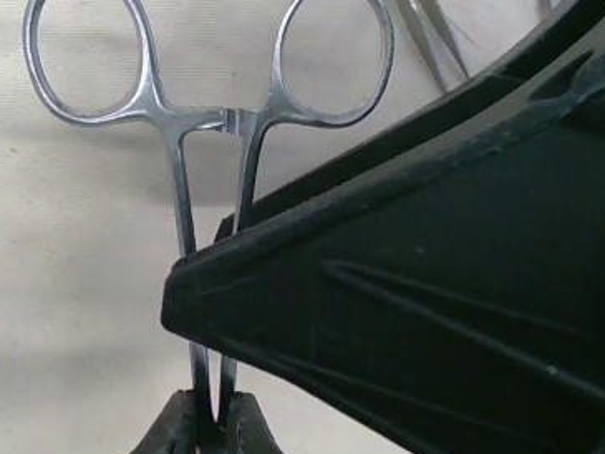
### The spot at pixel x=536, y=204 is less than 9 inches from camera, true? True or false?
True.

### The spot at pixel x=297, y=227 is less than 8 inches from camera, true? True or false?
True.

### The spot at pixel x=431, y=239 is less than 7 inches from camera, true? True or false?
True.

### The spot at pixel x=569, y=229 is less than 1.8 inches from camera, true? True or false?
False.

